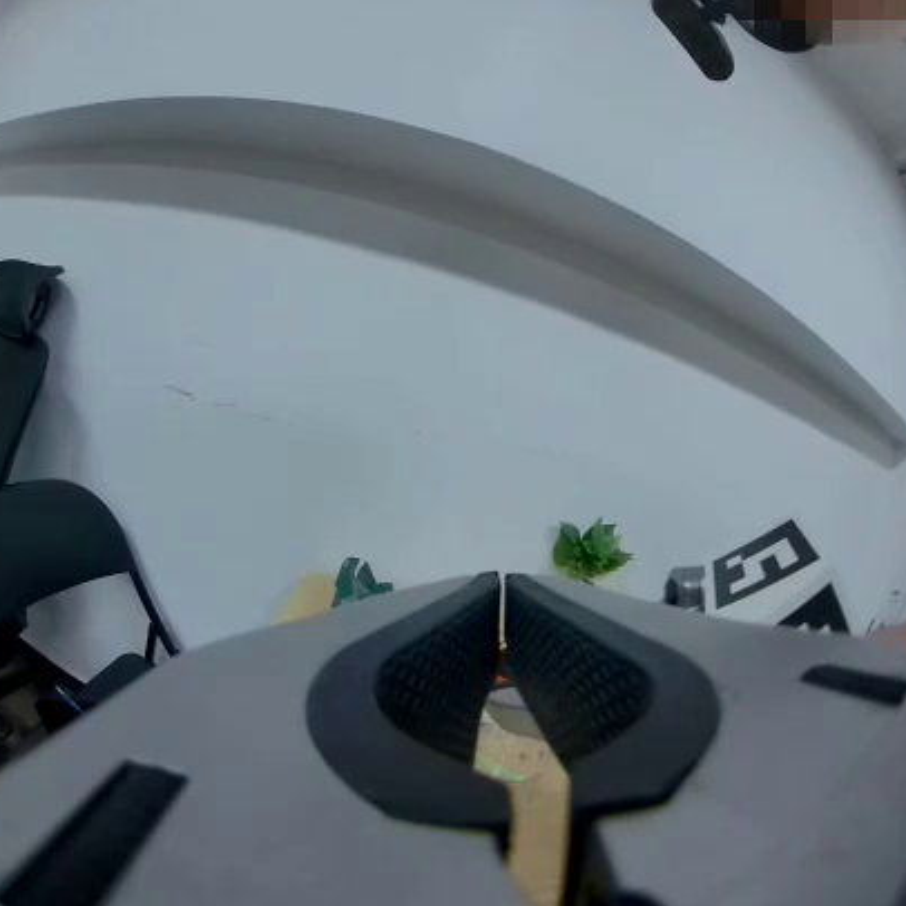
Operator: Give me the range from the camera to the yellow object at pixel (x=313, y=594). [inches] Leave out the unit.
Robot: 18.8
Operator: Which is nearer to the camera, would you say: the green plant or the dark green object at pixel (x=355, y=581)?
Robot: dark green object
